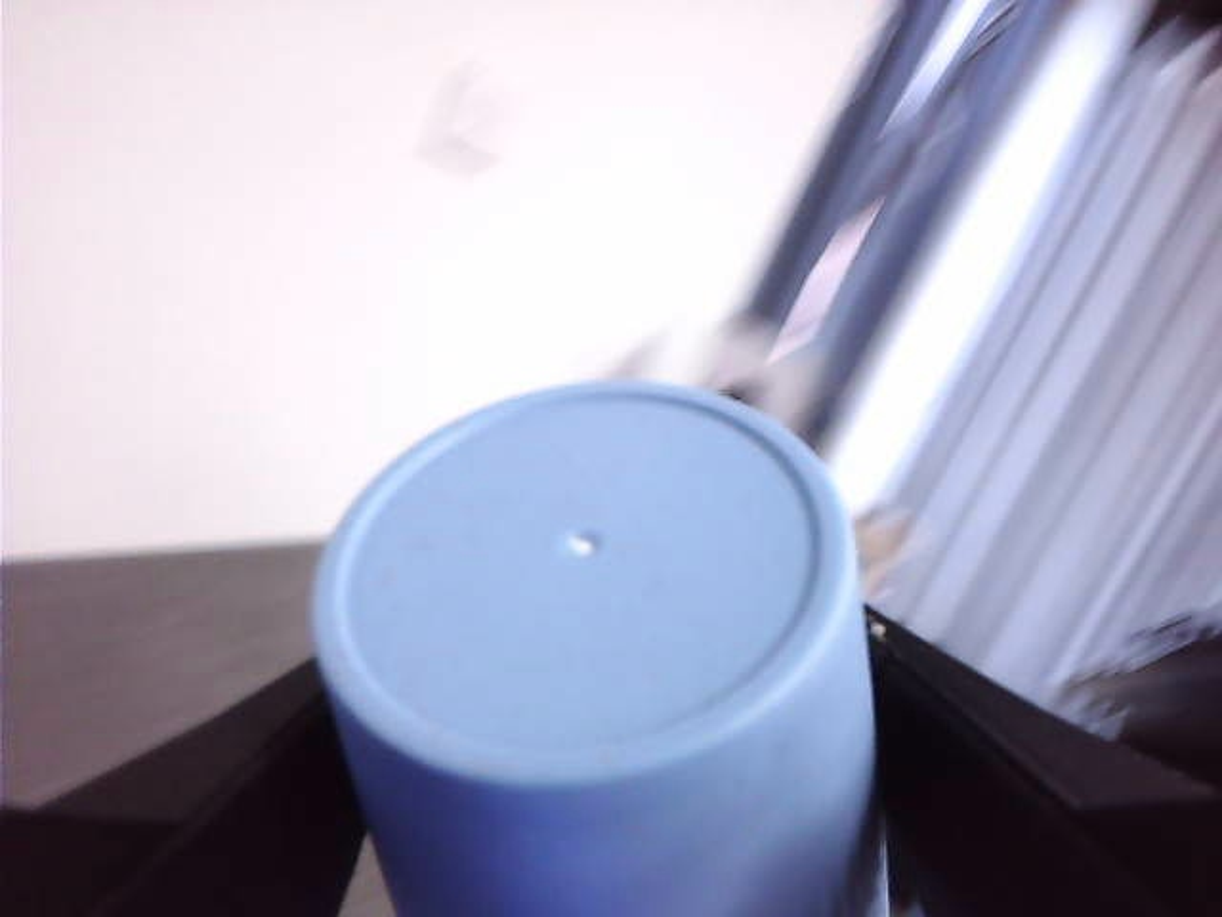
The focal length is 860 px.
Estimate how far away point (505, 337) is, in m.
1.003
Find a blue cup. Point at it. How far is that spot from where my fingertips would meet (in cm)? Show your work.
Where the fingertips would meet: pixel (624, 634), depth ≈ 13.3 cm
Blue cup: pixel (592, 629), depth ≈ 8.3 cm
Ahead = object depth - fingertip depth = 8.3 - 13.3 = -5.0 cm
Right of the fingertips ≈ -0.3 cm
Down from the fingertips ≈ -1.1 cm
Distance = √(ahead² + right² + down²) = √((-5.0)² + (-0.3)² + (-1.1)²) = 5.1 cm
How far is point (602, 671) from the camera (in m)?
0.080
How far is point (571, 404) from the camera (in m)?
0.106
